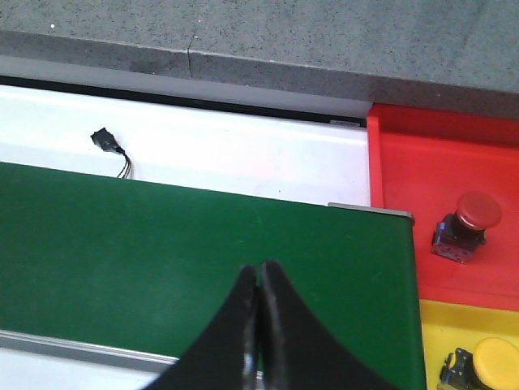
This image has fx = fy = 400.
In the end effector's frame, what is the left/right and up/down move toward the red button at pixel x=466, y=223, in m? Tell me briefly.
It's 0.185 metres to the right and 0.085 metres down.
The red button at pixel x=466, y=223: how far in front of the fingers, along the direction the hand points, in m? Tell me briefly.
The red button at pixel x=466, y=223: 0.221 metres.
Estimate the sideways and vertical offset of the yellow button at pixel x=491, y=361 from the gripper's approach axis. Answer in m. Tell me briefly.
Move 0.163 metres to the right and 0.144 metres down.
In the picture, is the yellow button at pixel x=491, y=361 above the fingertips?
No.
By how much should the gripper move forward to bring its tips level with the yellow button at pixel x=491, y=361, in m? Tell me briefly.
Approx. 0.121 metres.
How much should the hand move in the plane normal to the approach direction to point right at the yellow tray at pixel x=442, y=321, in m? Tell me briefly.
Go 0.166 metres to the right and 0.172 metres down.
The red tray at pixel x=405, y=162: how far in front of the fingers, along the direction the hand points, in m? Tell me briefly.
I'd say 0.359 metres.
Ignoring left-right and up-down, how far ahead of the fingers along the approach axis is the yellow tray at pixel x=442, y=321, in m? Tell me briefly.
About 0.198 metres, forward only.
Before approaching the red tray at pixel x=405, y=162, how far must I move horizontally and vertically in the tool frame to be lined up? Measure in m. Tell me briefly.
You'd move 0.178 metres to the right and 0.071 metres down.
